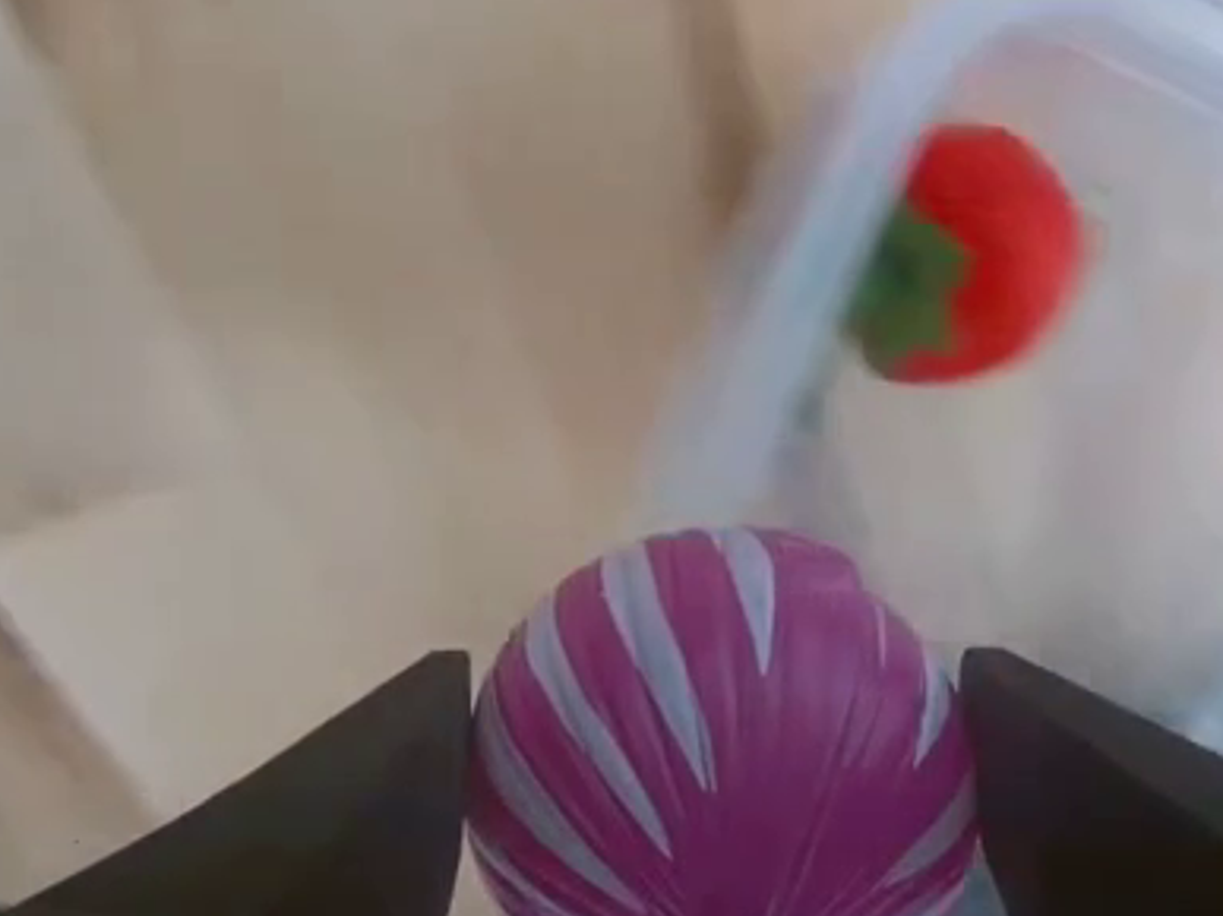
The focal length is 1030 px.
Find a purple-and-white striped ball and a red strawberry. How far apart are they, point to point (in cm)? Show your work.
Purple-and-white striped ball: at (722, 832), depth ≈ 9.2 cm
Red strawberry: at (968, 276), depth ≈ 14.6 cm
Difference across the image ≈ 7.4 cm
Depth difference = 14.6 − 9.2 = 5.4 cm
Distance = √(difference across the image² + depth difference²) = √(7.4² + 5.4²) = 9.2 cm
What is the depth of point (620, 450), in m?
0.18
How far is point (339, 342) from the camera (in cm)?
15.9
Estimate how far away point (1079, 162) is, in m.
0.18
